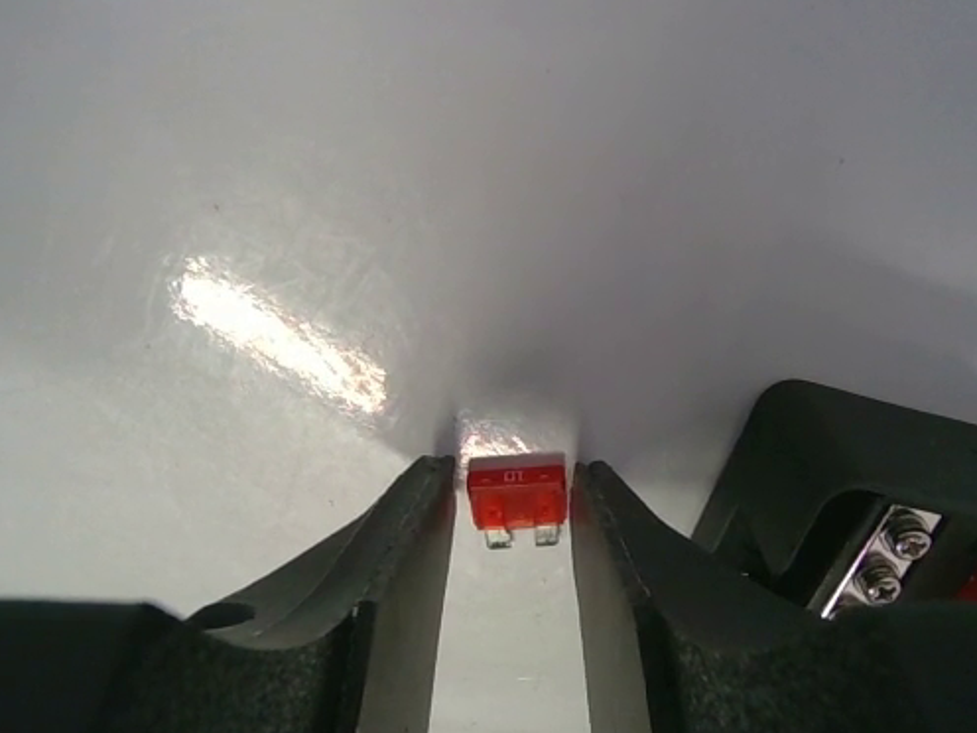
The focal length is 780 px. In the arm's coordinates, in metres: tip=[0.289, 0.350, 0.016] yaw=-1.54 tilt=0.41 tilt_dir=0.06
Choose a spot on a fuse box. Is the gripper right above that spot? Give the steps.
Fuse box: pixel (954, 515)
Spot straight below the gripper: (496, 475)
Offset right in the picture ~ 0.075 m
Offset up in the picture ~ 0.007 m (measured parallel to the ground, though from here the point appears below the landing spot)
Picture right, in the arm's axes = (cos(yaw), sin(yaw)) = (cos(-1.54), sin(-1.54)) = (0.031, -1.000)
Picture up, in the arm's axes = (-sin(yaw), cos(yaw)) = (1.000, 0.031)
Move = offset right * picture right + offset up * picture up = 0.075 * (0.031, -1.000) + 0.007 * (1.000, 0.031) = (0.009, -0.075) m
New position = tip + move = (0.289, 0.350) + (0.009, -0.075) = (0.298, 0.275) m
Length of the move = sqrt(0.009**2 + (-0.075)**2) = 0.076 m
Lined up (within 0.02 m)? 0.076 >= 0.02, so no
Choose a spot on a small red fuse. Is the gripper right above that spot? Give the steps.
Small red fuse: pixel (517, 487)
Spot straight below the gripper: (496, 475)
Offset right in the picture ~ 0.004 m
Offset up in the picture ~ -0.001 m
Picture right, in the arm's axes = (cos(yaw), sin(yaw)) = (cos(-1.54), sin(-1.54)) = (0.031, -1.000)
Picture up, in the arm's axes = (-sin(yaw), cos(yaw)) = (1.000, 0.031)
Move = offset right * picture right + offset up * picture up = 0.004 * (0.031, -1.000) + (-0.001) * (1.000, 0.031) = (-0.001, -0.004) m
New position = tip + move = (0.289, 0.350) + (-0.001, -0.004) = (0.288, 0.346) m
Length of the move = sqrt((-0.001)**2 + (-0.004)**2) = 0.004 m
Lined up (within 0.02 m)? 0.004 < 0.02, so yes
